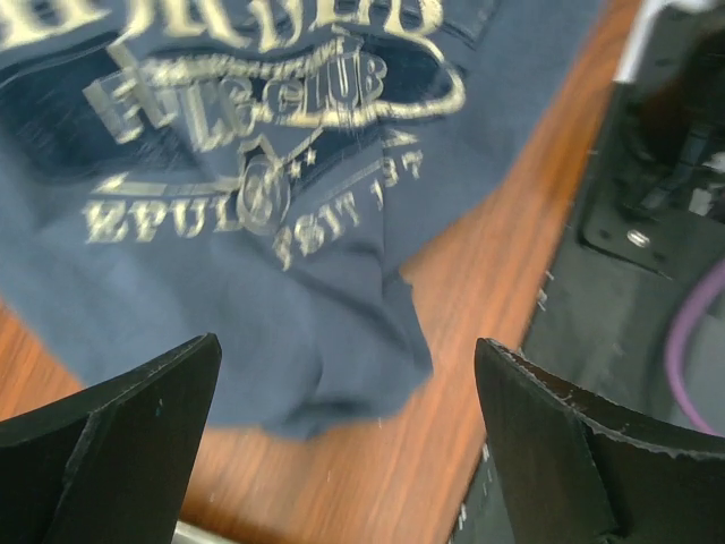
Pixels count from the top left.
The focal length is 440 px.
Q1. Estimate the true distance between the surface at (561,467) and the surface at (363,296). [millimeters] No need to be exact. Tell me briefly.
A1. Straight line: 165 mm.

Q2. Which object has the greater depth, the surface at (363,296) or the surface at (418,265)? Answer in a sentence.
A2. The surface at (418,265) is more distant.

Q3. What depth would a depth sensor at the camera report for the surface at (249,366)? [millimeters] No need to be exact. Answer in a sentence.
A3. Its depth is about 234 mm.

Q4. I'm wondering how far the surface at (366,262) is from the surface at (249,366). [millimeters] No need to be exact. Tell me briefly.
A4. Estimated: 85 mm.

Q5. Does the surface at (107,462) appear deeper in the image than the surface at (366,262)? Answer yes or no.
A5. no

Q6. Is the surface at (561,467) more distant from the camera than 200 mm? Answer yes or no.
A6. no

